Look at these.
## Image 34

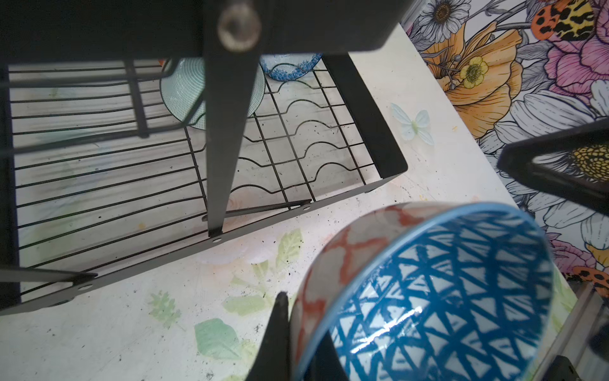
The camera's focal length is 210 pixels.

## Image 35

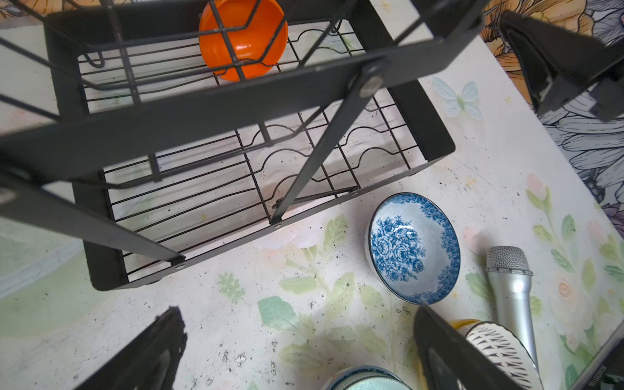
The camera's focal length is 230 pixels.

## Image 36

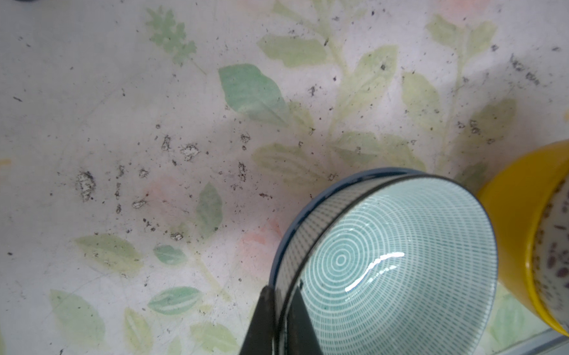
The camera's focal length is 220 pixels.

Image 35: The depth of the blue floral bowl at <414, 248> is 32.8 centimetres.
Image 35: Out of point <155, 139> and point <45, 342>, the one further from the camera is point <45, 342>.
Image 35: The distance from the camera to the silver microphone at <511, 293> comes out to 32.4 centimetres.
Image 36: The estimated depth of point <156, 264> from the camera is 15.2 centimetres.
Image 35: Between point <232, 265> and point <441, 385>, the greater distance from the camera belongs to point <232, 265>.
